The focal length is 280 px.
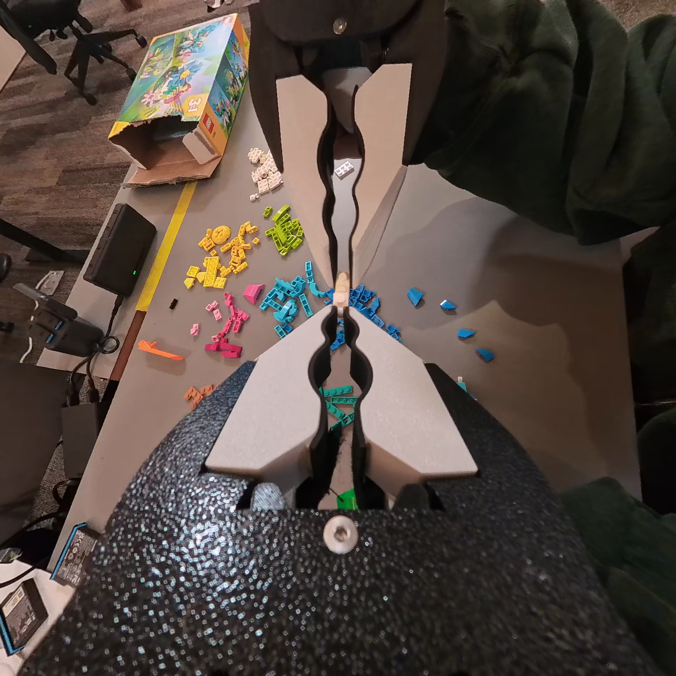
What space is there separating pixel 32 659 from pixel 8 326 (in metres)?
2.28

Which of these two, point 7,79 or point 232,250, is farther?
point 7,79

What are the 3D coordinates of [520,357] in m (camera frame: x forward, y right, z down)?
(0.282, 0.181, 0.020)

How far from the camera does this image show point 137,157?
0.50m

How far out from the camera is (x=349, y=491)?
24.3cm

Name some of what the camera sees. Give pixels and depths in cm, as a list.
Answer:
- grey table (475,256): 32.4 cm

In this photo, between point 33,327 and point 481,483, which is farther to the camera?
point 33,327

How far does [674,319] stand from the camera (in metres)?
0.21

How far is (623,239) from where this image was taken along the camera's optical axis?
0.30 m

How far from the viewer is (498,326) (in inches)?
11.63

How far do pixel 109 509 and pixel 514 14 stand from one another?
0.59m

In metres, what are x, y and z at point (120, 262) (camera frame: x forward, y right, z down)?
(0.421, -0.323, -0.112)

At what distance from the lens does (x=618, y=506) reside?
6.07 inches

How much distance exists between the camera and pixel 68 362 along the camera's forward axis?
0.43 metres

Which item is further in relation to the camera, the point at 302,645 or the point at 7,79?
the point at 7,79

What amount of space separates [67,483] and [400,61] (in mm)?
584

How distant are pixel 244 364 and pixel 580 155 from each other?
28.4 cm

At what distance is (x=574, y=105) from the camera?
0.21 metres
